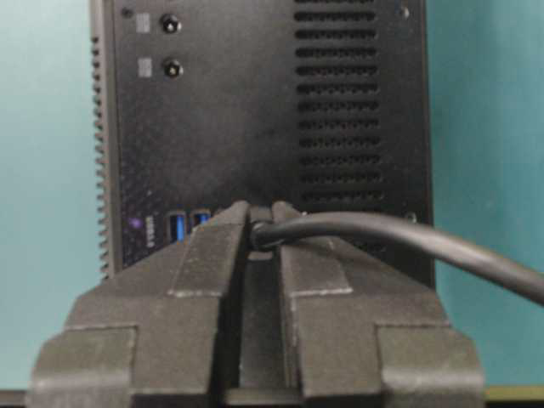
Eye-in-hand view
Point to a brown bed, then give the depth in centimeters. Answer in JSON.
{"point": null, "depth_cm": null}

Tell me the distance between the camera and the spot at column 334, row 127. Answer in centimeters. Answer in JSON.
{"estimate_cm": 20.1}

Find any blue ports. Give the pixel, then the depth in centimeters. Answer in JSON.
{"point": [181, 226], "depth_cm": 19.6}

What's the distance from my viewpoint to the spot at column 195, row 174 (centimeters)? Answer in JSON.
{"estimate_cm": 19.5}

